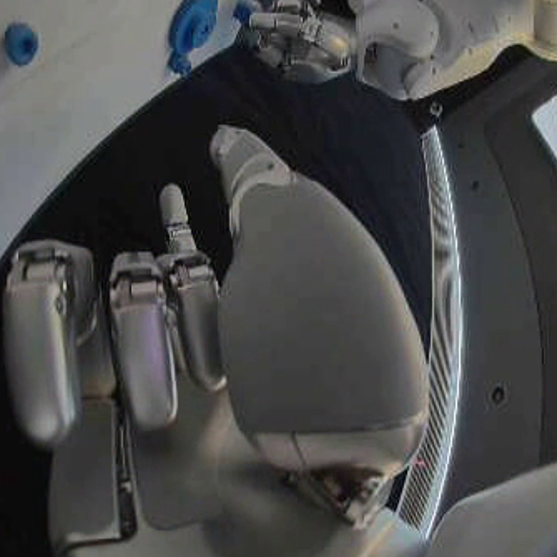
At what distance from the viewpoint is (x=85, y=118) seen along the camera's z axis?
11.1 centimetres

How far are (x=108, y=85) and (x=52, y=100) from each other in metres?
0.056

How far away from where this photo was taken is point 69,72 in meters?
0.068

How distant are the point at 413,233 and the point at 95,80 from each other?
1.637 m

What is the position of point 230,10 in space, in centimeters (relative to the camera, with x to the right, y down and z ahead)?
(-4.9, -26.4, 18.9)

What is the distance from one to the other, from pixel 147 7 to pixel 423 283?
1.625 metres

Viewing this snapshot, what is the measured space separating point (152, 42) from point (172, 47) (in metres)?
0.029

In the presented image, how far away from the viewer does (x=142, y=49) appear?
11.7cm

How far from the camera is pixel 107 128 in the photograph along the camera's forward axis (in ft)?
0.490

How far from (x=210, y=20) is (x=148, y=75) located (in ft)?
0.250

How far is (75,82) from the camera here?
0.257ft

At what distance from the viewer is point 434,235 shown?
1509 mm

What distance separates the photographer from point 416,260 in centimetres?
132.5

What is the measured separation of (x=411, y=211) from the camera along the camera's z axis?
1407 millimetres

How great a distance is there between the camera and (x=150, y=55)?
133 millimetres

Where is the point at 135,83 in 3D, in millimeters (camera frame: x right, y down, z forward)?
(-129, -142, 143)

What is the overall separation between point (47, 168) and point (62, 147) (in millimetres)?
19

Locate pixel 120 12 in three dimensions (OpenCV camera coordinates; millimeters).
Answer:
(-93, -129, 72)
